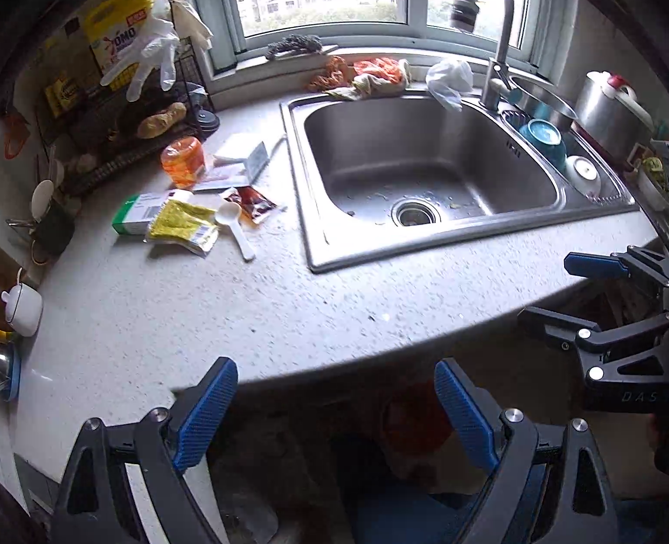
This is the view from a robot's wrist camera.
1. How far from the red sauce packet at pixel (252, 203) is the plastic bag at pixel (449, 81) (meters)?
That's roughly 0.528 m.
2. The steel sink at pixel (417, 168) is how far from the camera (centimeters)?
Estimated at 59.3 cm.
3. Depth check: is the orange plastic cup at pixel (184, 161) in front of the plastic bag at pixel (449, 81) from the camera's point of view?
yes
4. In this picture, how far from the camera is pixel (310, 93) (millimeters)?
459 mm, roughly.
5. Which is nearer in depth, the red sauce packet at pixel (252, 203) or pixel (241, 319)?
Pixel (241, 319).
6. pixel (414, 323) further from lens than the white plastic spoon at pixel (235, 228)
no
